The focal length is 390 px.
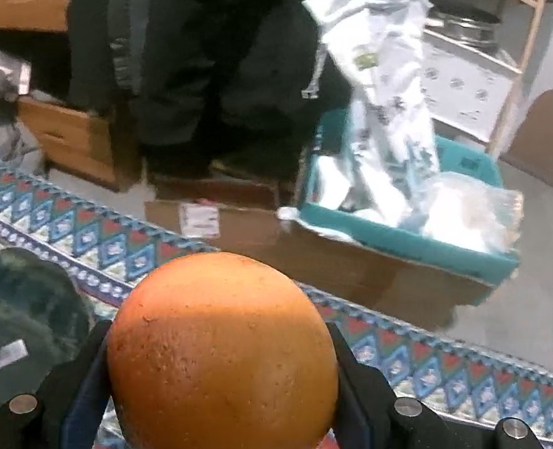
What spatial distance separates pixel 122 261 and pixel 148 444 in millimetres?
323

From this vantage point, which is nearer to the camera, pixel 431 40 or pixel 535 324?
pixel 431 40

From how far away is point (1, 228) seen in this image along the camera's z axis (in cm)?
38.1

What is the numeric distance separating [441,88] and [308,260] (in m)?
0.417

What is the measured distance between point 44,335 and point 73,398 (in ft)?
0.966

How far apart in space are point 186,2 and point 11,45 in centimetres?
71.7

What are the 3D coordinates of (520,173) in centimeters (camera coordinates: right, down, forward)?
(108.5, -22.0, 146.6)

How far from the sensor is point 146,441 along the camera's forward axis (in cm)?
7.8

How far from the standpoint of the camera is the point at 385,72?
1.777ft

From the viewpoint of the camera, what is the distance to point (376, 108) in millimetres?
509

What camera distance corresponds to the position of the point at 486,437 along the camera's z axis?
68 mm

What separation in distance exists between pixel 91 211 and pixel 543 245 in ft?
4.563

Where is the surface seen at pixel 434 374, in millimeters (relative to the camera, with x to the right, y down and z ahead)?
(158, 143, 339)

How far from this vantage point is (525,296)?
0.971m

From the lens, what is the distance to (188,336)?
0.080 metres

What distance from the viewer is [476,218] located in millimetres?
539

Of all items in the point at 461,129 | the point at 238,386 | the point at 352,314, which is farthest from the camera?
the point at 461,129

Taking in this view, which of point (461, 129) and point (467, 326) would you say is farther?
point (467, 326)

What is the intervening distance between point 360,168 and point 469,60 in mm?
319

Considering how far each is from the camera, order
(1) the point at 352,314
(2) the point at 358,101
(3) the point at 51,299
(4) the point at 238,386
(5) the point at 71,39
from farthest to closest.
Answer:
(5) the point at 71,39 > (2) the point at 358,101 > (1) the point at 352,314 > (3) the point at 51,299 > (4) the point at 238,386

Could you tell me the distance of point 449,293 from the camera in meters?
0.571

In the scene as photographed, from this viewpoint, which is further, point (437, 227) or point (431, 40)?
point (431, 40)

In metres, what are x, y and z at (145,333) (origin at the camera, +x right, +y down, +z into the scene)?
(-0.030, 0.025, 0.083)
